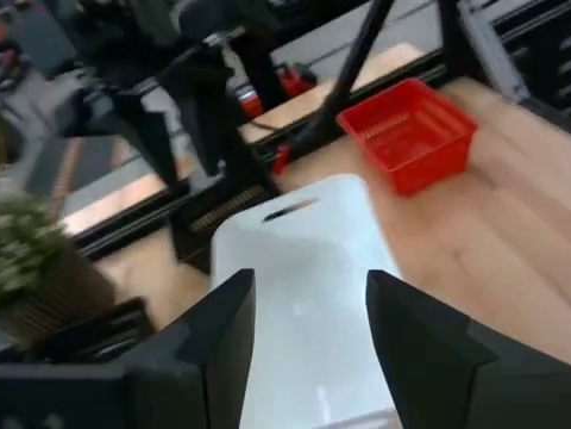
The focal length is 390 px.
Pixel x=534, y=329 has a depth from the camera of 0.312 m.
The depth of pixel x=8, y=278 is 0.387 m.
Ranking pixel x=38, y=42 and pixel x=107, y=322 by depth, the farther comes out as pixel x=107, y=322.
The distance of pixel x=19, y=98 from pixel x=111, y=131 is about 4.974 m.
